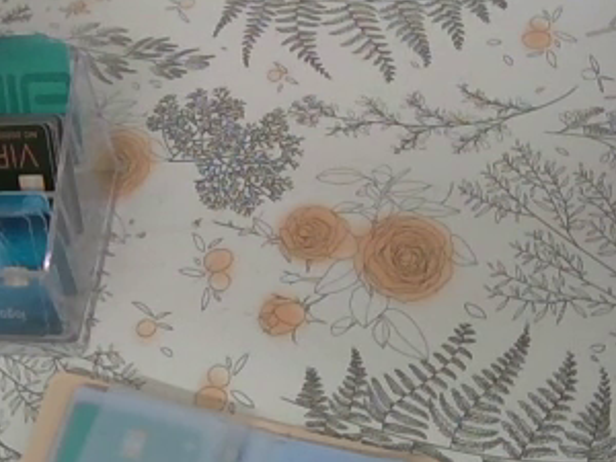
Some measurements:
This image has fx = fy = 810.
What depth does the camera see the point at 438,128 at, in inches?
About 14.6 inches from the camera.

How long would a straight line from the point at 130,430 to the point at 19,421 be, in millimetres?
I get 55 millimetres.

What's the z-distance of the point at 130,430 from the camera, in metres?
Looks like 0.312 metres.

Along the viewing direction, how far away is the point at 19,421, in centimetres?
Roughly 33.2 centimetres.

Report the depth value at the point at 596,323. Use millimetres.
It's about 323 millimetres away.

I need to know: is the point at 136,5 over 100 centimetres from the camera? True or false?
False.

